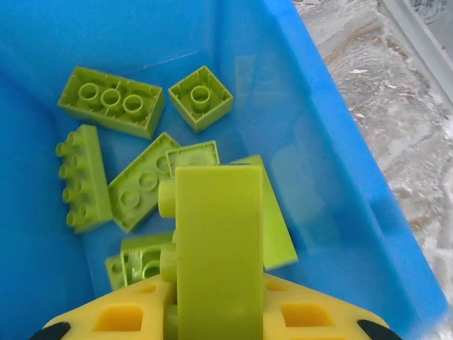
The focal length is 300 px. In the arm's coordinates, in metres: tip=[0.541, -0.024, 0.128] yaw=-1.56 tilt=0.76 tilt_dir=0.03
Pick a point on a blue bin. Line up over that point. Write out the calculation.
Blue bin: at (29, 271)
Spot straight below the gripper: (212, 288)
Offset right in the picture ≈ -0.081 m
Offset up in the picture ≈ 0.007 m
Picture right, in the arm's axes = (cos(yaw), sin(yaw)) = (cos(-1.56), sin(-1.56)) = (0.011, -1.000)
Picture up, in the arm's axes = (-sin(yaw), cos(yaw)) = (1.000, 0.011)
Move = offset right × picture right + offset up × picture up = -0.081 × (0.011, -1.000) + 0.007 × (1.000, 0.011) = (0.006, 0.081) m
Target = tip + move = (0.541, -0.024) + (0.006, 0.081) = (0.547, 0.057) m
Length of the move = √(0.006² + 0.081²) = 0.081 m
Lined up before moving (within 0.02 m)? 0.081 ≥ 0.02, so no
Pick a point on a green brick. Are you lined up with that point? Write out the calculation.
Green brick: at (127, 105)
Spot straight below the gripper: (212, 288)
Offset right in the picture ≈ -0.056 m
Offset up in the picture ≈ 0.114 m
Picture right, in the arm's axes = (cos(yaw), sin(yaw)) = (cos(-1.56), sin(-1.56)) = (0.011, -1.000)
Picture up, in the arm's axes = (-sin(yaw), cos(yaw)) = (1.000, 0.011)
Move = offset right × picture right + offset up × picture up = -0.056 × (0.011, -1.000) + 0.114 × (1.000, 0.011) = (0.113, 0.057) m
Target = tip + move = (0.541, -0.024) + (0.113, 0.057) = (0.654, 0.033) m
Length of the move = √(0.113² + 0.057²) = 0.127 m
Lined up (within 0.02 m)? 0.127 ≥ 0.02, so no
